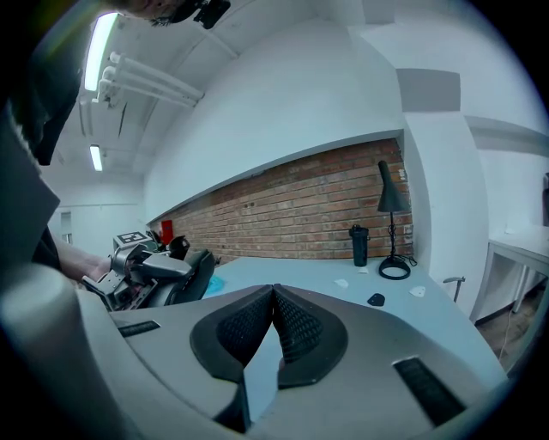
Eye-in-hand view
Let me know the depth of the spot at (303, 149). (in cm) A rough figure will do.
About 66 cm.

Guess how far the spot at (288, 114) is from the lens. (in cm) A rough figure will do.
About 68 cm.

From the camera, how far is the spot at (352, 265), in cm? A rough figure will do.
About 59 cm.

